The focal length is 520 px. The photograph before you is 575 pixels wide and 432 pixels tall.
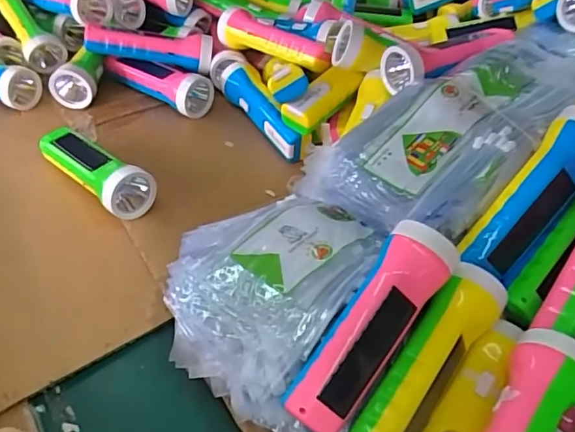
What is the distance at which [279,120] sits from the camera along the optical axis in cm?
63.5

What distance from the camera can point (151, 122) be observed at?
26.02 inches

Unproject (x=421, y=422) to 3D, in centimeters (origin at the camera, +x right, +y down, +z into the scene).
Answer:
(9.2, 14.2, 36.1)

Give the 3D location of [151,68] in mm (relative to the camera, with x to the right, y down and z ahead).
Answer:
(-185, -199, 707)

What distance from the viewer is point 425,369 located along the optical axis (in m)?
0.358

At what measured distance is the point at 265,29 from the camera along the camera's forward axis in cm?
68.7

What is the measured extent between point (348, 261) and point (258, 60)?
0.397 metres

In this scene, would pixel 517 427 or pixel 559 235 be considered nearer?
pixel 517 427

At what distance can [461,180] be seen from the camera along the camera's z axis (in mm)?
441

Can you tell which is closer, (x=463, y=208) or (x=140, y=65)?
(x=463, y=208)

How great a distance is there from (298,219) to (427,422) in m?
0.195

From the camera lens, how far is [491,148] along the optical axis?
45.4 cm

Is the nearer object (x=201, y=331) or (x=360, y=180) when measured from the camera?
(x=201, y=331)

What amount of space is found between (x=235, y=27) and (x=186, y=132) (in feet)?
0.551

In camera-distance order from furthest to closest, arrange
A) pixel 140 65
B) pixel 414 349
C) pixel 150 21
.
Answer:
pixel 150 21 > pixel 140 65 > pixel 414 349

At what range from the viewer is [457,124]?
1.582ft

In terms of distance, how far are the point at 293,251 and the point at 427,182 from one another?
0.433 feet

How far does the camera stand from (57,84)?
26.12 inches

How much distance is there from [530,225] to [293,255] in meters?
0.189

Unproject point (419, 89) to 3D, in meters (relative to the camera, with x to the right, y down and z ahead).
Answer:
(0.129, -0.123, 0.511)

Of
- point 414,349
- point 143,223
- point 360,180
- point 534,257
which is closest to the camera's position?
point 414,349

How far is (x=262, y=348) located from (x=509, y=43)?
1.383 feet

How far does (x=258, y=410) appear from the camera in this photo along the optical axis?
0.376 meters
